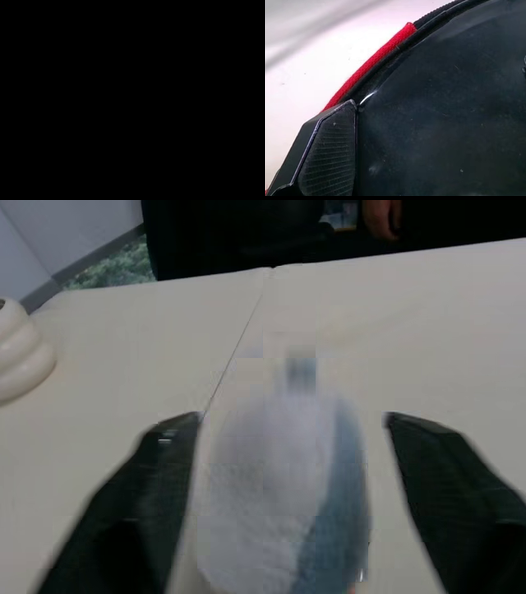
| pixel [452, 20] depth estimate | 0.112 m |
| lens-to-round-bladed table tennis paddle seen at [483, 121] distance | 0.094 m |
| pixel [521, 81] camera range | 0.096 m |
